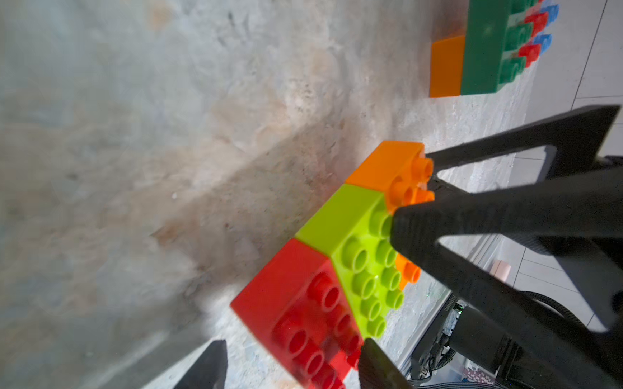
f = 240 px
**Guess how far the surface at x=177, y=117 is from the lens. (in mm) Say it as you would aloud.**
Sixty-six millimetres.

**camera to the surface at x=312, y=334 distance pls
(in mm) Say it as you would aloud.**
Eighty-two millimetres.

**Check if the surface at x=433, y=91 is closer to camera than the surface at x=512, y=95. Write 1 for yes and 0 for no.**
1

**In terms of distance from the camera, does the surface at x=424, y=63 exceed the surface at x=225, y=164? Write 1 for yes and 0 for no.**
1

